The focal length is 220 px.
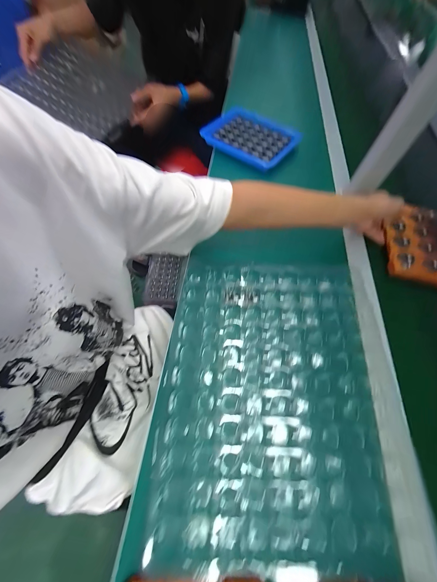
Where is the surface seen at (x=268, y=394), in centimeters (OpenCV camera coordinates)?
(6.7, 14.1, 29.1)

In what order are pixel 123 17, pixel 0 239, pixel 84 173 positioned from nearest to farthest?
1. pixel 0 239
2. pixel 84 173
3. pixel 123 17

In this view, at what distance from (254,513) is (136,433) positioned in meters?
0.255

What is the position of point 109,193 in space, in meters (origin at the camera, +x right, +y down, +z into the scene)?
(-0.105, -0.094, 0.207)

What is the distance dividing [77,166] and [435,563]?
1.614 ft

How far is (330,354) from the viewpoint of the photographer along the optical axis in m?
0.322

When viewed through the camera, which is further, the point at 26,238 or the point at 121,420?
the point at 121,420

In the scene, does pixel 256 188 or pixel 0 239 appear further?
pixel 256 188

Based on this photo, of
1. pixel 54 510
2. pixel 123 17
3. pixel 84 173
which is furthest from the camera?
pixel 123 17

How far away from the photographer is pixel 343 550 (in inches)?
8.99

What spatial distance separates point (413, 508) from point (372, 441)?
0.060 meters

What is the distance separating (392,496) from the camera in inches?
9.31

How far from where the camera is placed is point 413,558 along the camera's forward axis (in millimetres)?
214

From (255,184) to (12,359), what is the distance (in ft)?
1.141

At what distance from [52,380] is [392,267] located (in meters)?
0.554

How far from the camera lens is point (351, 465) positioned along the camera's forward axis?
26.0 cm

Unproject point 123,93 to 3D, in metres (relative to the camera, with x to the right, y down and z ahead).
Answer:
(-0.272, -0.562, 0.612)

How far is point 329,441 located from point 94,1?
128.3cm

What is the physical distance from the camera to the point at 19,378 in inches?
8.64

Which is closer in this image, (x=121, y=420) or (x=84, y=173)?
(x=84, y=173)

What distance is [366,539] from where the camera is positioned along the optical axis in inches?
9.19

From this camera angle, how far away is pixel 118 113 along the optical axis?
2.175 feet

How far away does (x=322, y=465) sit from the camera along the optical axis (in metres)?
0.262
